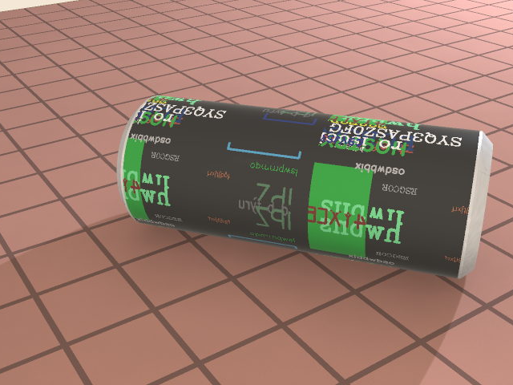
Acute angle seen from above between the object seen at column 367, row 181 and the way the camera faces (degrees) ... 71
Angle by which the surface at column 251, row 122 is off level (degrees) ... 16
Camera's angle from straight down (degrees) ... 61
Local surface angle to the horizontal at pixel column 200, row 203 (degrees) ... 88
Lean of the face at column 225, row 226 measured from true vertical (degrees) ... 23
